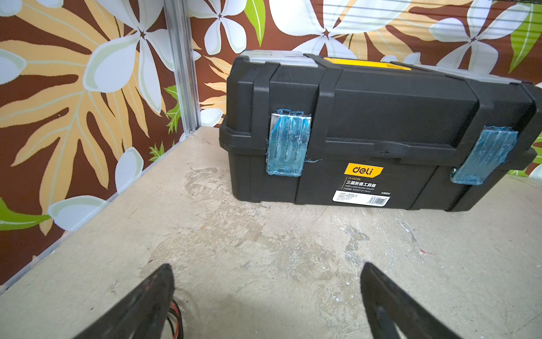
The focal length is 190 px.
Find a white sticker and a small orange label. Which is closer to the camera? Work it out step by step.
White sticker: pixel (343, 197), depth ≈ 28.7 cm
Small orange label: pixel (358, 170), depth ≈ 25.8 cm
Compare the depths: 25.8 < 28.7
Closer: small orange label
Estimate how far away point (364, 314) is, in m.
0.19
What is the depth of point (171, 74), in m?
0.44
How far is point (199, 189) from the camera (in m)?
0.31
